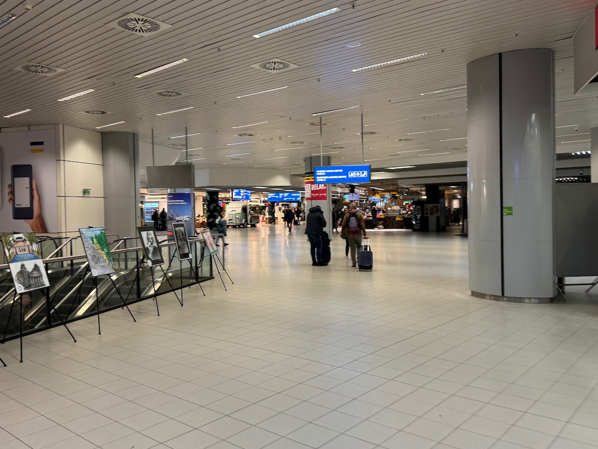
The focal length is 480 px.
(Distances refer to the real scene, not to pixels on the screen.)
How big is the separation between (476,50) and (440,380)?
5.43 m

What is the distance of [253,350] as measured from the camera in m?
5.17

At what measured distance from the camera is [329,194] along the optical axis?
66.2ft

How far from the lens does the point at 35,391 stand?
409 centimetres

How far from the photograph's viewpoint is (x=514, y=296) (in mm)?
7472

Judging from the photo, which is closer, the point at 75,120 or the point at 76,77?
the point at 76,77

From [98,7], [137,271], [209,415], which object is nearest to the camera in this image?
[209,415]

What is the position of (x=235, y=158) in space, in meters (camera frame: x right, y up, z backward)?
(-2.96, 3.07, -22.05)

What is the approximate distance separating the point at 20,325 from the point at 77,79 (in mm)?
5051

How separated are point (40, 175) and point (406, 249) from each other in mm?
11835

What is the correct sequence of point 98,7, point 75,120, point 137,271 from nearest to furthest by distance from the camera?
point 98,7
point 137,271
point 75,120

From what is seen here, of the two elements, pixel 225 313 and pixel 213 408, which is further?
pixel 225 313

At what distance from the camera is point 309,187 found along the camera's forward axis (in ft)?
65.1

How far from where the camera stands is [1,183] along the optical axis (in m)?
12.8

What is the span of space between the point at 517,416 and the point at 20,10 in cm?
656

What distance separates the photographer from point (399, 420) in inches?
133

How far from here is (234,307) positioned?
7.60 metres

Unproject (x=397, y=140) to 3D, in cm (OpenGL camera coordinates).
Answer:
(349, 298, -1677)

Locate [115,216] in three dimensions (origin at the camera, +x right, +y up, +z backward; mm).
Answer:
(-5312, 246, -13847)

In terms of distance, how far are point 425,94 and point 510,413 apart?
26.6 feet

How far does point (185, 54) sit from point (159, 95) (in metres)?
2.74

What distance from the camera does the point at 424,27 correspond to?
20.9ft

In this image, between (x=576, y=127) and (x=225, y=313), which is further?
(x=576, y=127)
